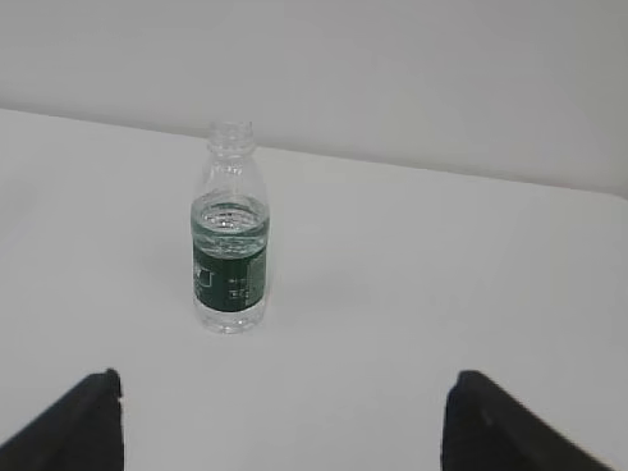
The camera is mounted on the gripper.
Operator: What's the minimum gripper opening that fits around the bottle at (227, 233)?
Robot: 2.3 in
Operator: How far into the scene is the bottle at (227, 233), counting from the camera?
Robot: 17.9 in
